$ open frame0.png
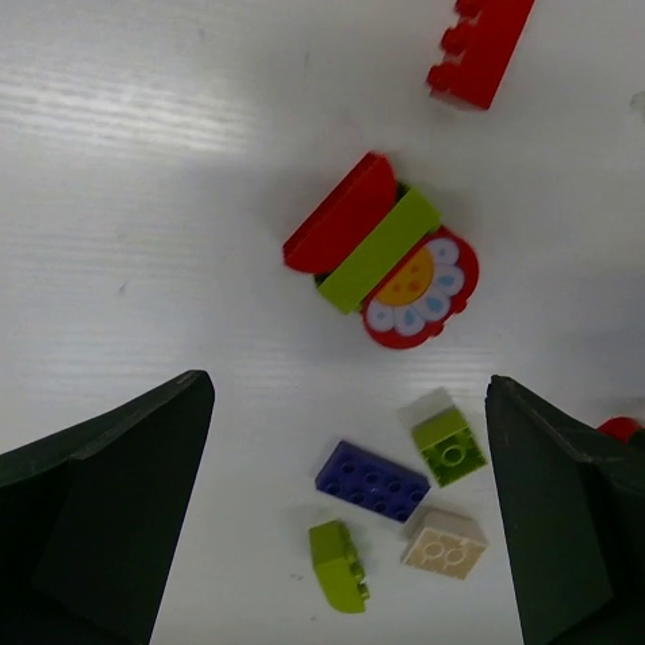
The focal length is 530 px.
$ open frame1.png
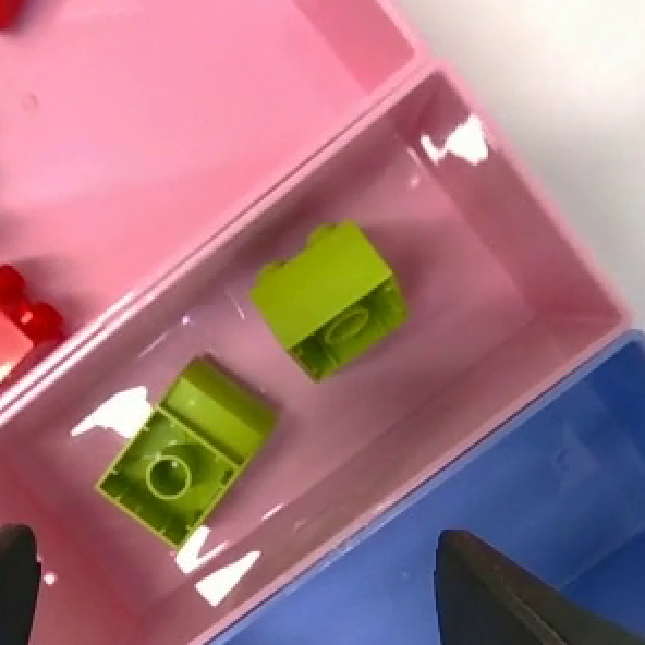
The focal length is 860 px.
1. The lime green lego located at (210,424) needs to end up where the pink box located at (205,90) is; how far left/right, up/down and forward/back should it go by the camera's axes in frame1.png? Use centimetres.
left: 0.2 centimetres, up: 9.9 centimetres, forward: 0.8 centimetres
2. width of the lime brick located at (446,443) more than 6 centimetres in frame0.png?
no
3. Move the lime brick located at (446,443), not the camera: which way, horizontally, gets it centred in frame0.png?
left
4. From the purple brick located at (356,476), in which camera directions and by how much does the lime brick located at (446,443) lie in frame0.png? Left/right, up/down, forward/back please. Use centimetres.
right: 5.1 centimetres, up: 2.1 centimetres, back: 0.9 centimetres
